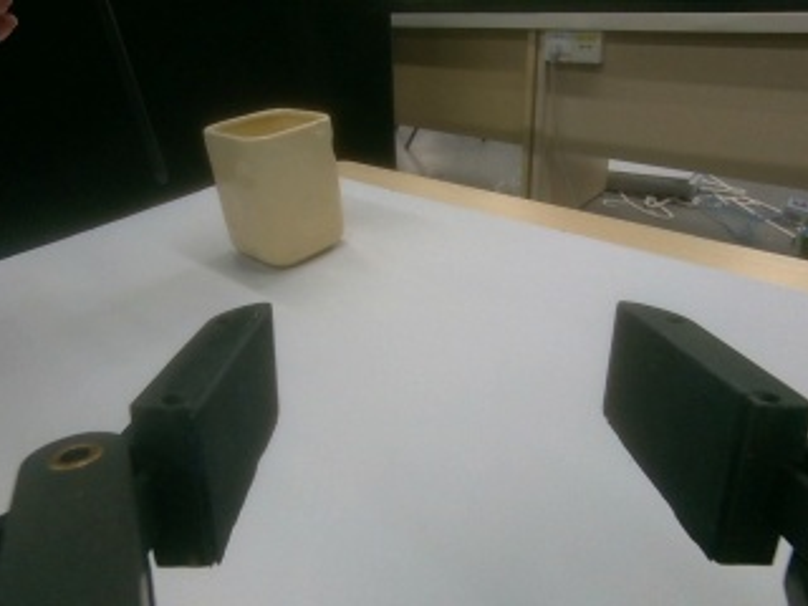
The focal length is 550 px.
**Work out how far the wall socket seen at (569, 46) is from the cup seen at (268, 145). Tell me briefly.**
I'd say 136 centimeters.

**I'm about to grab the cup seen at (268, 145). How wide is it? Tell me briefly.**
About 10 centimeters across.

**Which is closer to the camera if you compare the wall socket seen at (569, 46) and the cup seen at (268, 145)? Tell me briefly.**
The cup is nearer the lens.

